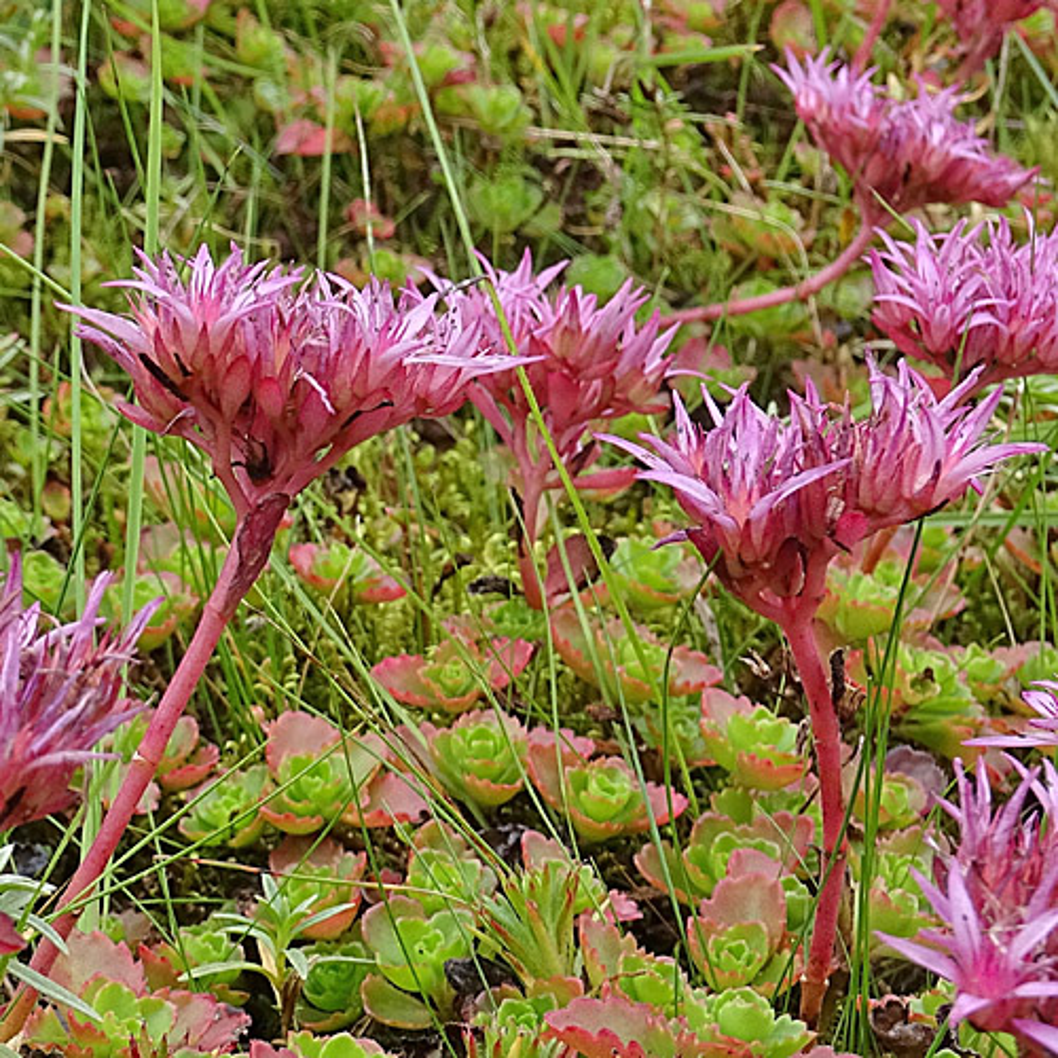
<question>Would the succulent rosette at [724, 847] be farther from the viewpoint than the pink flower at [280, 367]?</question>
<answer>yes</answer>
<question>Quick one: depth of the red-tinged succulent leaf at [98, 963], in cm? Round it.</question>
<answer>~26 cm</answer>
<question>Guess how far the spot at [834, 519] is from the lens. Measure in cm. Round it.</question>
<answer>~24 cm</answer>
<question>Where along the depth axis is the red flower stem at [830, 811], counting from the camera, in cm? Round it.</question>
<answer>~26 cm</answer>
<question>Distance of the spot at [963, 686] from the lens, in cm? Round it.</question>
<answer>~32 cm</answer>
